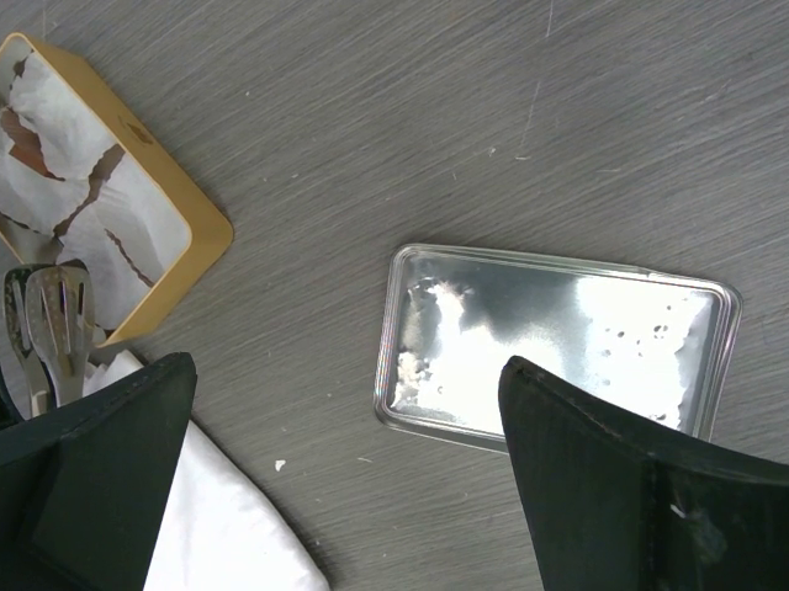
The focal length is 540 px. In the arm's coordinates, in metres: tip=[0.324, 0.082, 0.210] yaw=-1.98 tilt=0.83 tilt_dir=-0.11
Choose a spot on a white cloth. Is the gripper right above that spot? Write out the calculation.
White cloth: pixel (229, 547)
Where the gripper would land: (441, 303)
Gap right in the picture ≈ -0.146 m
Gap up in the picture ≈ -0.179 m
Picture right, in the arm's axes = (cos(yaw), sin(yaw)) = (cos(-1.98), sin(-1.98)) = (-0.398, -0.917)
Picture up, in the arm's axes = (-sin(yaw), cos(yaw)) = (0.917, -0.398)
Move = gap right · picture right + gap up · picture up = -0.146 · (-0.398, -0.917) + (-0.179) · (0.917, -0.398) = (-0.106, 0.205) m
Target = tip + move = (0.324, 0.082) + (-0.106, 0.205) = (0.218, 0.287) m
Distance to move = √((-0.106)² + 0.205²) = 0.231 m
Lined up (within 0.02 m)? 0.231 ≥ 0.02, so no
